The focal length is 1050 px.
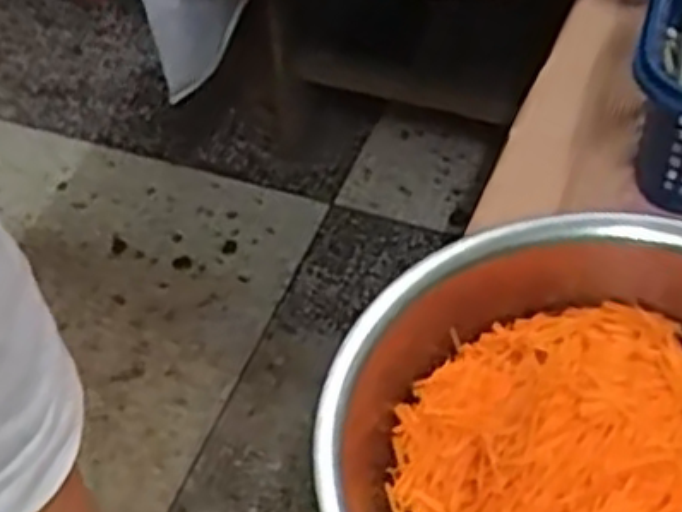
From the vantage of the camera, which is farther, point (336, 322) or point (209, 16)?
point (336, 322)

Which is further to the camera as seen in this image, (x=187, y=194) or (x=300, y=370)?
(x=187, y=194)

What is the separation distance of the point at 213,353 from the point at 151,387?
10.6cm

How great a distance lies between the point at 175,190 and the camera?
1.808 metres

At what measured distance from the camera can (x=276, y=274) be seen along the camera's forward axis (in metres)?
1.700

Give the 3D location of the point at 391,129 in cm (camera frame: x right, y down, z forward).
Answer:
(8.6, -21.3, 182.1)

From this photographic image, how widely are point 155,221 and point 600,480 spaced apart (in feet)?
4.094

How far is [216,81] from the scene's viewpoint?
6.159 feet

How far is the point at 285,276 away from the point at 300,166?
10.67 inches

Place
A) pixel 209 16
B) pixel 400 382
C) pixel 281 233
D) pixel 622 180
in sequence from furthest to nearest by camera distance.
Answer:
pixel 281 233 > pixel 209 16 > pixel 622 180 > pixel 400 382

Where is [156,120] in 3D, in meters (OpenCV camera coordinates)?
(-0.330, -0.240, 1.937)

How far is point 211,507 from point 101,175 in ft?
2.142

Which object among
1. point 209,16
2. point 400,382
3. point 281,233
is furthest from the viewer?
point 281,233

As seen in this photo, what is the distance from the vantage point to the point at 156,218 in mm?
1784

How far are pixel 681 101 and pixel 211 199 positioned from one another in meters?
1.126

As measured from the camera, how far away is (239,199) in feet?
5.867

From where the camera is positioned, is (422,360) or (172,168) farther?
(172,168)

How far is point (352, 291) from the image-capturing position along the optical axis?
1.667m

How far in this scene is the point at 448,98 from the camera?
1.652m

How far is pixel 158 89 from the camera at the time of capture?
1.963 m

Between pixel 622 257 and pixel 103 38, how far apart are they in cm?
150.7

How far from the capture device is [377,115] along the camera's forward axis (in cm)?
170.5

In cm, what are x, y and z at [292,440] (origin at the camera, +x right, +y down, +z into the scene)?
(-7.0, 26.6, 149.7)
